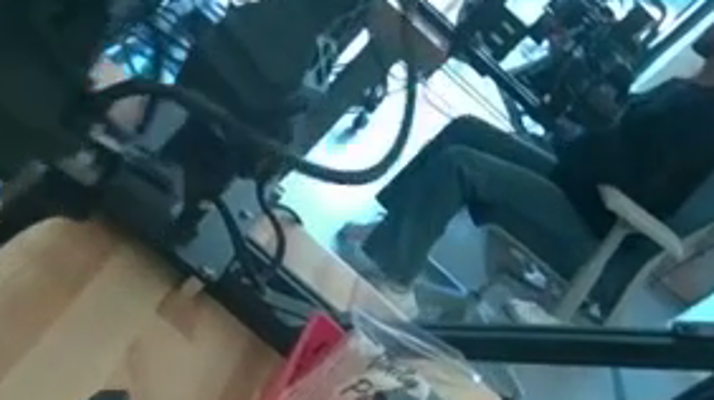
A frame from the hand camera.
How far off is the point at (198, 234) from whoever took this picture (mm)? 585 mm
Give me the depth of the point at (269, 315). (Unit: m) 0.586 m
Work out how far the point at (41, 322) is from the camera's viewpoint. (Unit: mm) 443 mm
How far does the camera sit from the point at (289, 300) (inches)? 23.8 in
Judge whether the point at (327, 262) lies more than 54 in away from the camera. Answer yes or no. no
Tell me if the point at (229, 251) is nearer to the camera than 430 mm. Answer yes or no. no
